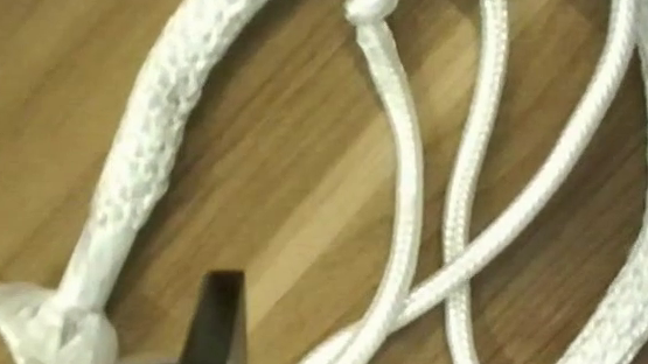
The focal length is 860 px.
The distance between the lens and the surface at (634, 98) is 21 cm.
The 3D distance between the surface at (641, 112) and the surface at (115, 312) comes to 14 cm.
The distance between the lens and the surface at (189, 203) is 20 cm.
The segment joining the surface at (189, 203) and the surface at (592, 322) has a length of 10 cm.
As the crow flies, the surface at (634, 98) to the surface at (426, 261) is 6 cm.
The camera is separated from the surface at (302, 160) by 20 cm.
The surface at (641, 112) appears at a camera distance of 21 cm.
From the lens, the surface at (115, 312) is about 20 cm away.
